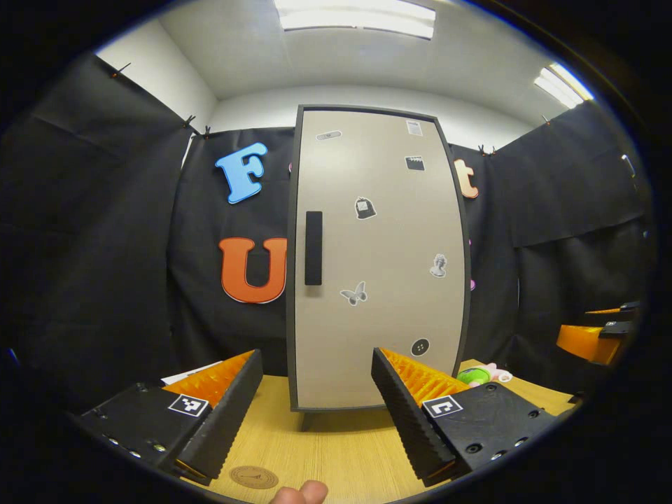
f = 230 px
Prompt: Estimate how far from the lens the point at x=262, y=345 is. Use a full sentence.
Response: Relative to the camera, the point at x=262, y=345 sits at a depth of 75.4 centimeters.

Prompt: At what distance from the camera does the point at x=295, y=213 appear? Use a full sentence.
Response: The image puts the point at x=295, y=213 at a depth of 40.7 centimeters.

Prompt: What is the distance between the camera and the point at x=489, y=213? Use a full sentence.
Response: The estimated depth of the point at x=489, y=213 from the camera is 101.7 centimeters.

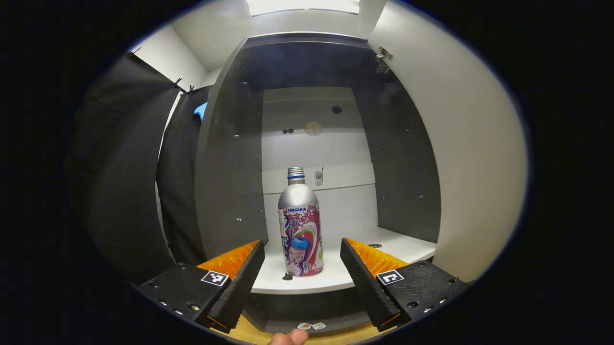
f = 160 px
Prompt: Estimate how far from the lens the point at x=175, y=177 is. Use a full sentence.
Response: Relative to the camera, the point at x=175, y=177 sits at a depth of 55.7 centimeters.

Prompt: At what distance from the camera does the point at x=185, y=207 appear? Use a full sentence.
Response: The image puts the point at x=185, y=207 at a depth of 53.7 centimeters.

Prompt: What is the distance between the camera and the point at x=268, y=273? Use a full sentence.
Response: The estimated depth of the point at x=268, y=273 from the camera is 19.9 centimeters.

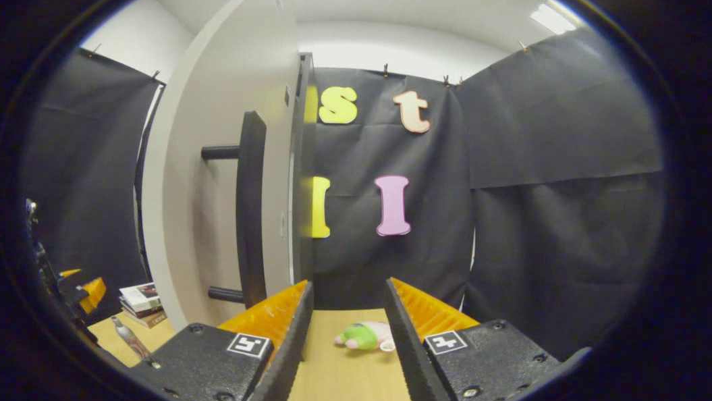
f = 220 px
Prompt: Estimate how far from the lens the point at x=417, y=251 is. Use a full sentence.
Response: Relative to the camera, the point at x=417, y=251 sits at a depth of 93.2 centimeters.

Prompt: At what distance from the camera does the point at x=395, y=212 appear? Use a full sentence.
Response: The image puts the point at x=395, y=212 at a depth of 92.4 centimeters.

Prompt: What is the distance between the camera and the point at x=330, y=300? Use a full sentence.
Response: The estimated depth of the point at x=330, y=300 from the camera is 93.7 centimeters.

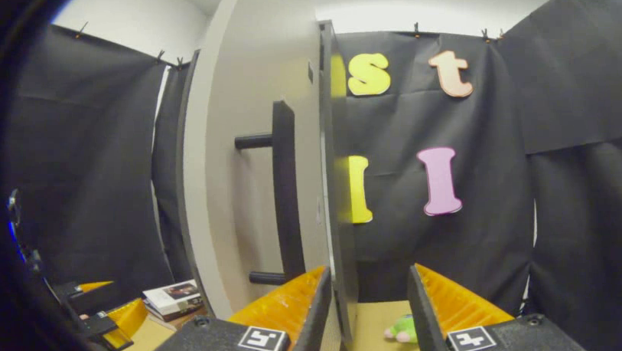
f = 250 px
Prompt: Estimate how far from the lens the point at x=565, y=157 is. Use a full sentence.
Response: Relative to the camera, the point at x=565, y=157 sits at a depth of 49.5 centimeters.

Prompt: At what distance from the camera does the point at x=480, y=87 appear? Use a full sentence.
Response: The image puts the point at x=480, y=87 at a depth of 67.0 centimeters.

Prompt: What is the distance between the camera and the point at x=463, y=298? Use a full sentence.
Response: The estimated depth of the point at x=463, y=298 from the camera is 8.1 centimeters.

